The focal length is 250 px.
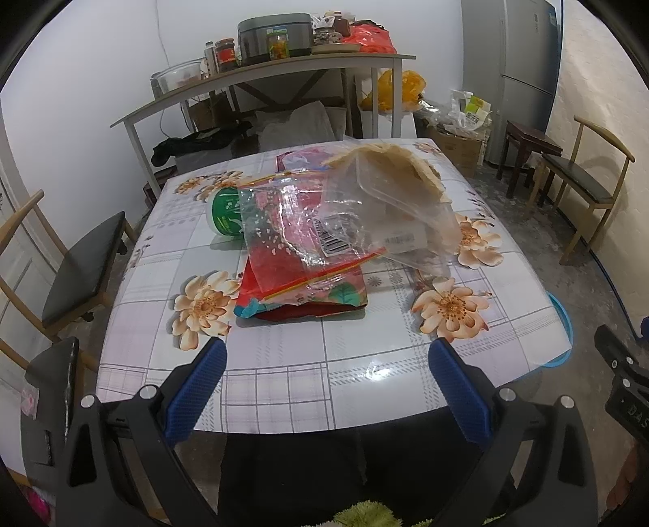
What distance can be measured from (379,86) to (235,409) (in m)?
1.88

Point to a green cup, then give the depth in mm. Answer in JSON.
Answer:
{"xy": [225, 215], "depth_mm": 297}

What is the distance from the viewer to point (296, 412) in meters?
0.18

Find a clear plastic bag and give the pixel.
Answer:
(292,231)

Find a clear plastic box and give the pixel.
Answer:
[398,206]

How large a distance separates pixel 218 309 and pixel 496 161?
1.85 m

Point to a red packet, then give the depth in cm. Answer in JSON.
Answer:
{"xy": [308, 296], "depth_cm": 22.4}

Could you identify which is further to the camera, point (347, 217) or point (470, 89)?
point (470, 89)

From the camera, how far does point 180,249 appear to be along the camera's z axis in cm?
33.6

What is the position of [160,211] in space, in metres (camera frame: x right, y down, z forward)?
(-0.346, -0.131, 0.430)

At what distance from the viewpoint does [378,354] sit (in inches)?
8.24

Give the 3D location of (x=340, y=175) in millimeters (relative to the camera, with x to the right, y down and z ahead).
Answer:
(16, -100, 240)

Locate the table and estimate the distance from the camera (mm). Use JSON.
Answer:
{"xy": [284, 389], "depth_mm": 197}

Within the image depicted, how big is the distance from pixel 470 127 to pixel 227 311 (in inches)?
66.46

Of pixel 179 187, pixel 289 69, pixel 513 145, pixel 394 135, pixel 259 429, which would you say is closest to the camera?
pixel 259 429

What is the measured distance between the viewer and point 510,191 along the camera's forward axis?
1.11 m

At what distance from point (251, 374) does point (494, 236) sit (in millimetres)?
327

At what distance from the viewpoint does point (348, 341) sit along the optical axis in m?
0.22

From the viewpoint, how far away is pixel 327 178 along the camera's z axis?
0.25m

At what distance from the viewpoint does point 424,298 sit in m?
0.24

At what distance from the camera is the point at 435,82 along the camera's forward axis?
143.7cm

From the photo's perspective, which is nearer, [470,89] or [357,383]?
[357,383]
